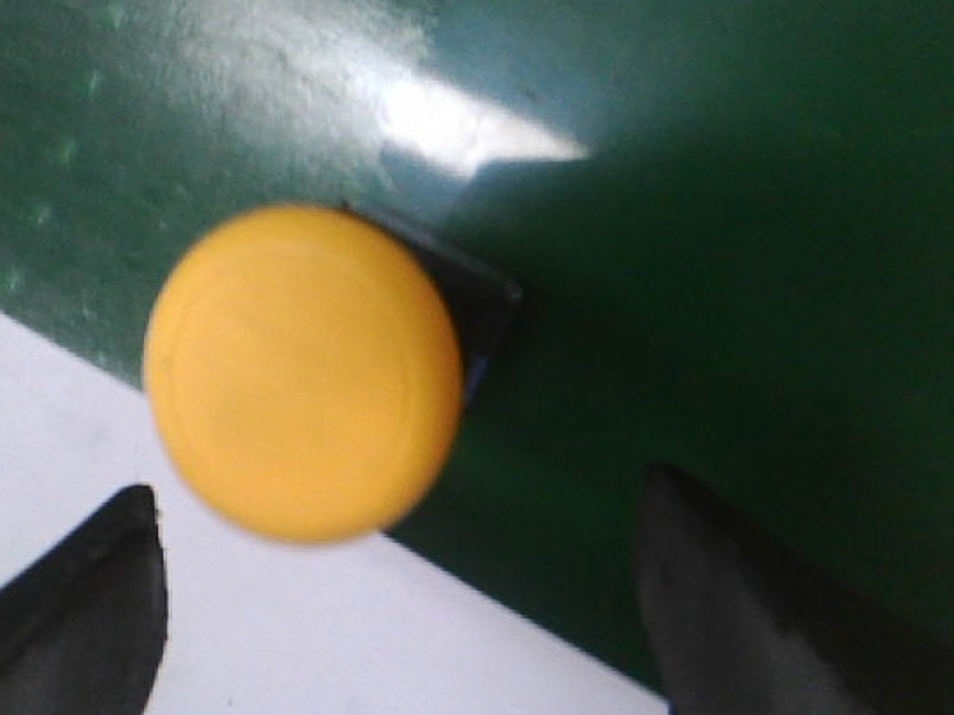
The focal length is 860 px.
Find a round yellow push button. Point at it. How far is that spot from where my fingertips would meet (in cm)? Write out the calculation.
Where the fingertips would meet: pixel (414, 543), depth ≈ 11.7 cm
Round yellow push button: pixel (304, 371), depth ≈ 11.1 cm
Forward = object depth - fingertip depth = 11.1 - 11.7 = -0.6 cm
Right of the fingertips ≈ -1.4 cm
Down from the fingertips ≈ -2.4 cm
Distance = √(forward² + right² + down²) = √((-0.6)² + (-1.4)² + (-2.4)²) = 2.8 cm
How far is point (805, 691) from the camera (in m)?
0.073
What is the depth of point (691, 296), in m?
0.161
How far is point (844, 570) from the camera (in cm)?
16.1
